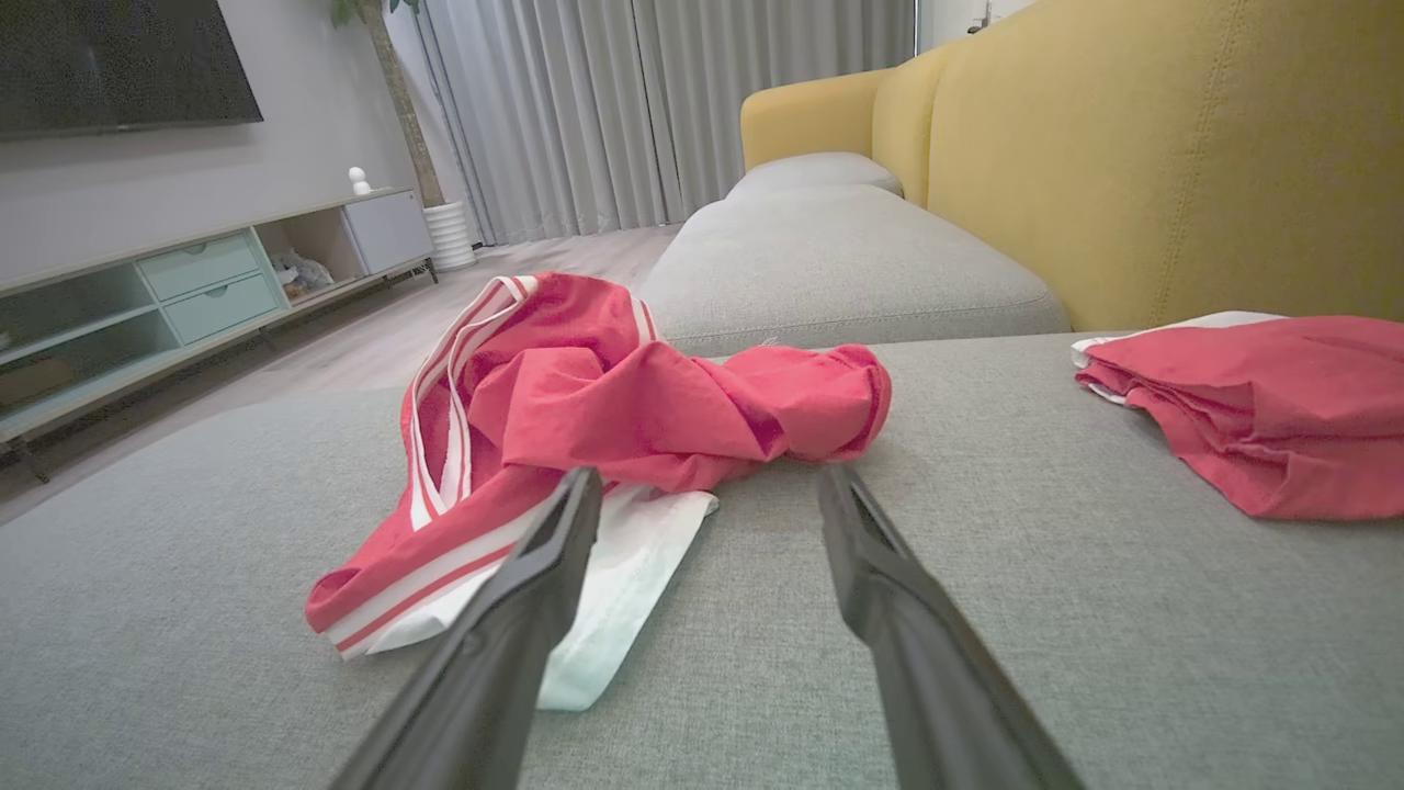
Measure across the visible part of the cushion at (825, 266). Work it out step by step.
True span ~ 49.1 cm
Edge pixels: (648, 279), (1002, 255)
Span in pixels = sqrt((1002 - 648)**2 + (279 - 255)**2) = 355 px
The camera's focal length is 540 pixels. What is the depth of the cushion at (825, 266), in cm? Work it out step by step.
Depth = focal length * true span / span in pixels = 540 * 49.1 / 355 = 74.7 cm
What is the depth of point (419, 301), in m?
2.655
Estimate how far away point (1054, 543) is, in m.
0.215
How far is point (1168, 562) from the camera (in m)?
0.200
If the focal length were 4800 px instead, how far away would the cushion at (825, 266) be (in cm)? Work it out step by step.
Depth = focal length * true span / span in pixels = 4800 * 49.1 / 355 = 663.9 cm
